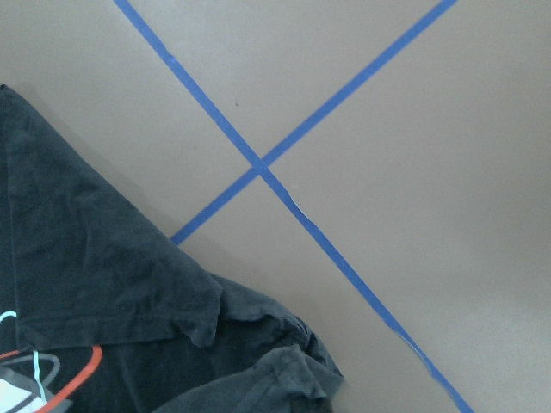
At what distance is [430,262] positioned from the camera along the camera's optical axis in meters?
0.378

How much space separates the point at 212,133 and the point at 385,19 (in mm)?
195

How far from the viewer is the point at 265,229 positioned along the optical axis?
1.226 feet

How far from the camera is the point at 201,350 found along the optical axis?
1.132 ft

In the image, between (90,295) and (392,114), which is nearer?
(90,295)

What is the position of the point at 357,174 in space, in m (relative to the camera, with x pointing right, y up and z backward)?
(0.076, 0.029, -0.375)

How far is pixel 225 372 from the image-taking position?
342 mm

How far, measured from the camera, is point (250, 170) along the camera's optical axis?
0.373 metres

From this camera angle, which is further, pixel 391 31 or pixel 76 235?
pixel 391 31

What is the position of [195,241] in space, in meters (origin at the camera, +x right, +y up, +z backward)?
(-0.075, -0.034, -0.372)

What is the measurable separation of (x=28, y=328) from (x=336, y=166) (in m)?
0.310

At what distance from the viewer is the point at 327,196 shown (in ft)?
1.228

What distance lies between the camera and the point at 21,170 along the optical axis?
356 millimetres

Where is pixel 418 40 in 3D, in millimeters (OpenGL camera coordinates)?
(134, 155, -374)

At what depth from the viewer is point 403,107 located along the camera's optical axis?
37.5 cm

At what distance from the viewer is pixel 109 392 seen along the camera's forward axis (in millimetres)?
347

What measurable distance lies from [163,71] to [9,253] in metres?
0.216

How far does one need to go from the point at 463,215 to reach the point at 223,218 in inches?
8.96

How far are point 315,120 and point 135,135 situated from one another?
168mm

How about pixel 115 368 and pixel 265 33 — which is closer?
pixel 115 368

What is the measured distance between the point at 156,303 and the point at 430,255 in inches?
10.01
